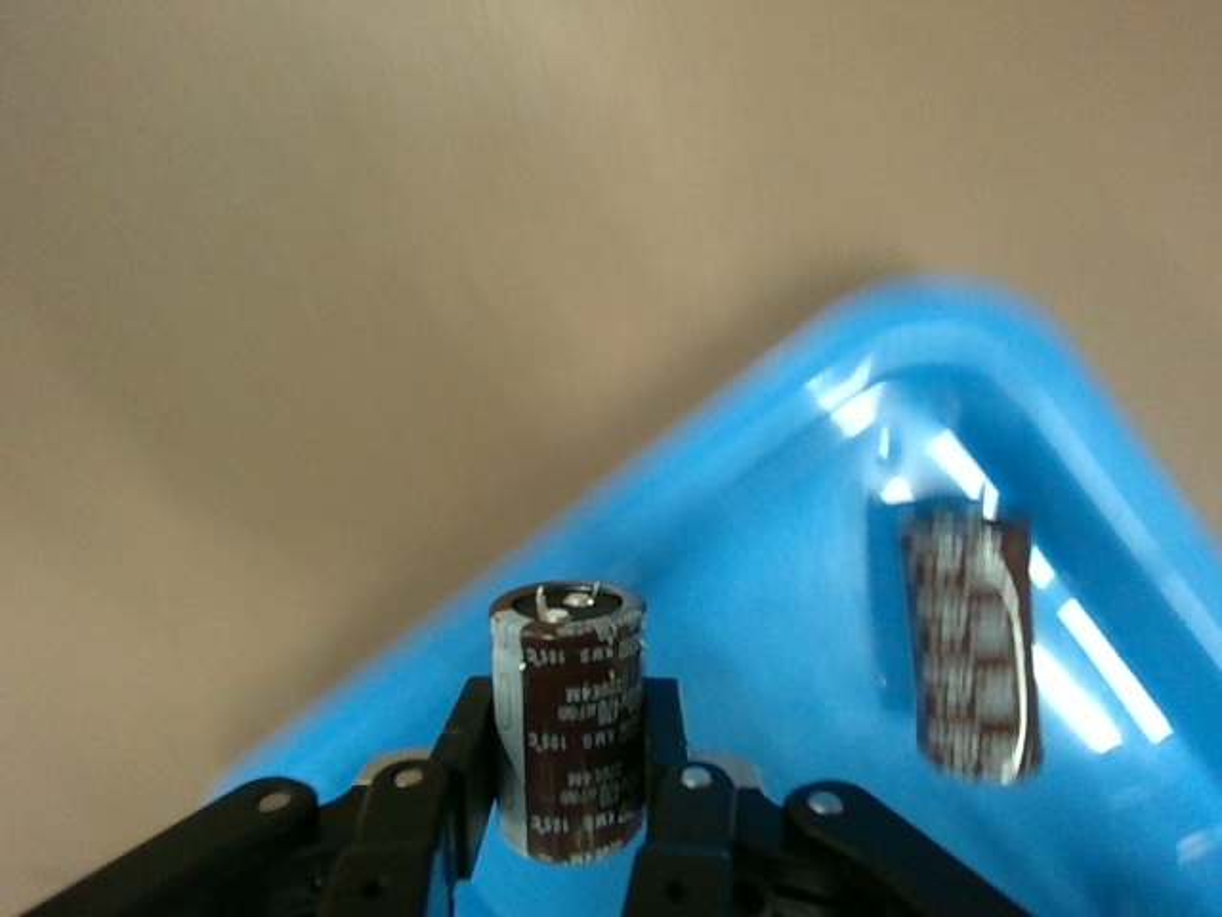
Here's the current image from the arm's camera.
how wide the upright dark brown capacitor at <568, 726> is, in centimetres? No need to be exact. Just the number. 3
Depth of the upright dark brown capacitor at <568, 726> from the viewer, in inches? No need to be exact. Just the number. 5
